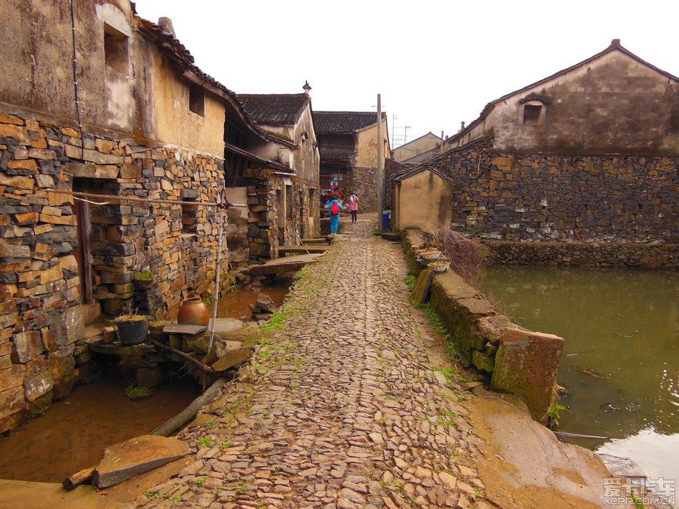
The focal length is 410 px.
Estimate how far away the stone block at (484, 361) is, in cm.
515.2
